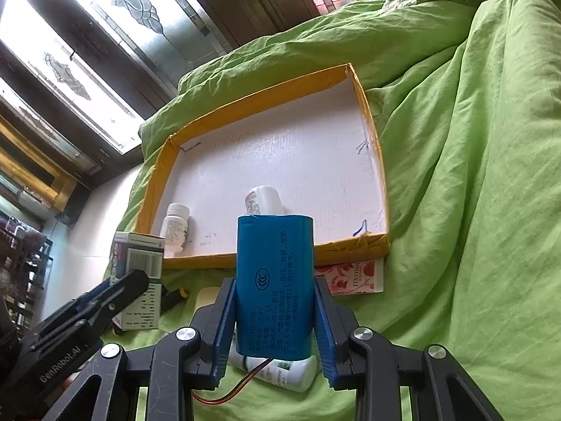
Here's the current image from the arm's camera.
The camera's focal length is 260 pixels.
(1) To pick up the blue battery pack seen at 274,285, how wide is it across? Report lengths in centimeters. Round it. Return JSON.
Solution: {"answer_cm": 3}
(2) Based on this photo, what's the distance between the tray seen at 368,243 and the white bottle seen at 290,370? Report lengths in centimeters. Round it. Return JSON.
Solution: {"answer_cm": 11}
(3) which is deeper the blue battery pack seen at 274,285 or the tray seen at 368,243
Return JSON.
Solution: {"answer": "tray"}
